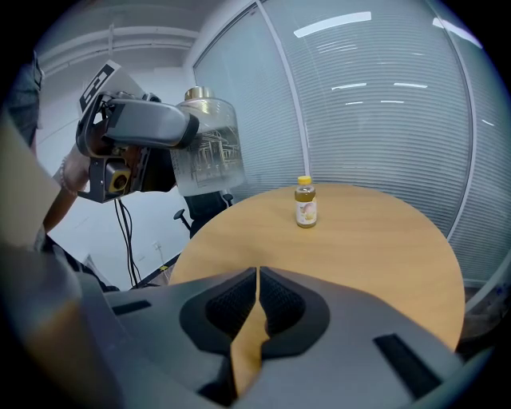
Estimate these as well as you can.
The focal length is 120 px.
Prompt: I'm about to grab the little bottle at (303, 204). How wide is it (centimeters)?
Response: 6.5 centimeters

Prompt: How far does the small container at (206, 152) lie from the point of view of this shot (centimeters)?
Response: 7.9 centimeters

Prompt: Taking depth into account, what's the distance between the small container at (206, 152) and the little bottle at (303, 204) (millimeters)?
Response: 333 millimeters

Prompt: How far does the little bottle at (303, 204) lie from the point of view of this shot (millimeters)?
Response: 357 millimeters

